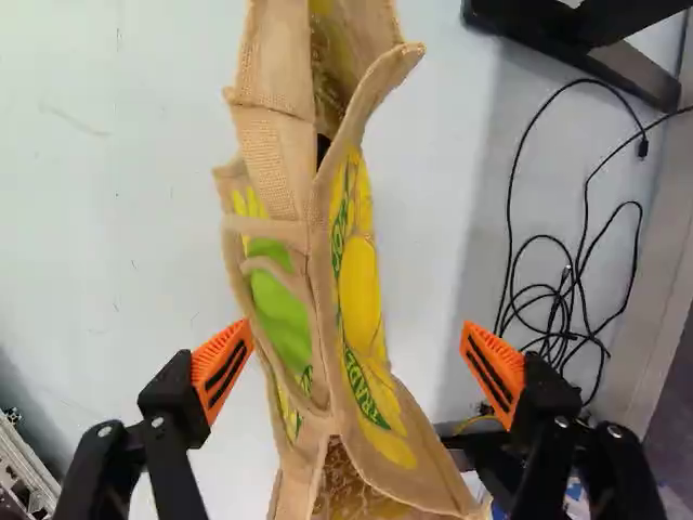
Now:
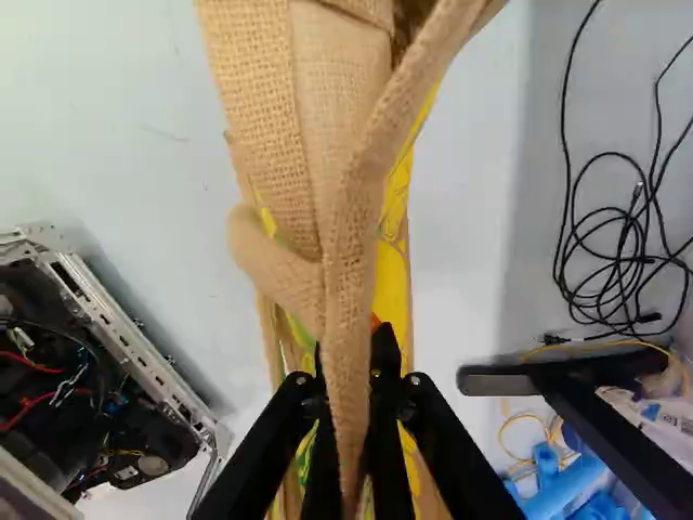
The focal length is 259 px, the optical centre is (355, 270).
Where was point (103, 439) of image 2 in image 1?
out of view
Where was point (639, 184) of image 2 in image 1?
[567, 267]
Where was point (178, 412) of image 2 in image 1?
[10, 492]
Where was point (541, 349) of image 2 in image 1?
[478, 418]
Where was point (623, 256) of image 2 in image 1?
[551, 331]
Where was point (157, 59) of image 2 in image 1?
[91, 37]
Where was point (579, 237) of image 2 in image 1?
[516, 308]
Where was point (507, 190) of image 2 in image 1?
[457, 255]
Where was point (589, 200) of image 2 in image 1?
[526, 276]
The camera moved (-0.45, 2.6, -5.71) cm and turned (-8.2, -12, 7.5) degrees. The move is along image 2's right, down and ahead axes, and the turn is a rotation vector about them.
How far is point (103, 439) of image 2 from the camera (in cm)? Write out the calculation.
Match in image 1: out of view, so can't triangulate
Depth ≈ 44.8 cm
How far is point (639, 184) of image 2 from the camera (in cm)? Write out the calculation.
Match in image 1: (567, 267)
Lens distortion: too large to triangulate
Depth ≈ 54.1 cm
